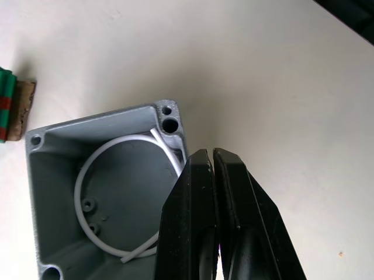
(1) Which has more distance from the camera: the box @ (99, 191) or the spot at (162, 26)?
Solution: the spot at (162, 26)
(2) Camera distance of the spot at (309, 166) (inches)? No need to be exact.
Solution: 6 inches
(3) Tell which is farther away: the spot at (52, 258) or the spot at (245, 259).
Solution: the spot at (52, 258)
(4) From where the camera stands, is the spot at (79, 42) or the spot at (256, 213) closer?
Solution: the spot at (256, 213)
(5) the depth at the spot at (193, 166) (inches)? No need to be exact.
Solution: 3 inches
